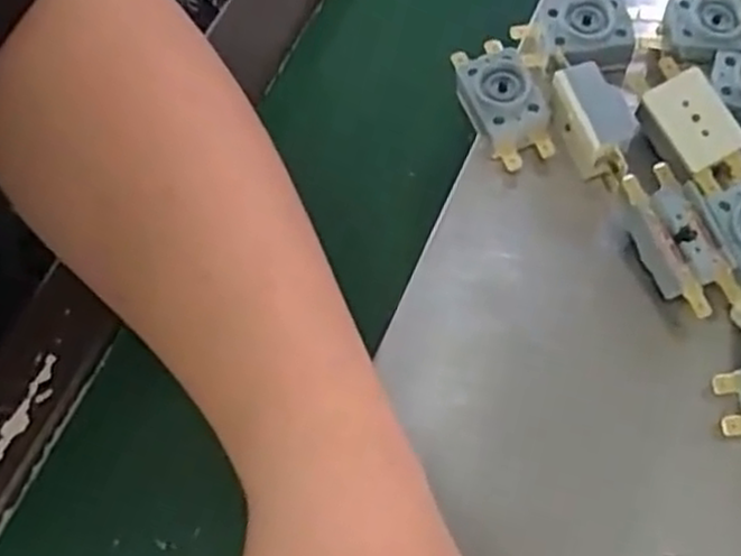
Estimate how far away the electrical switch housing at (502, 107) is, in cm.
33.1
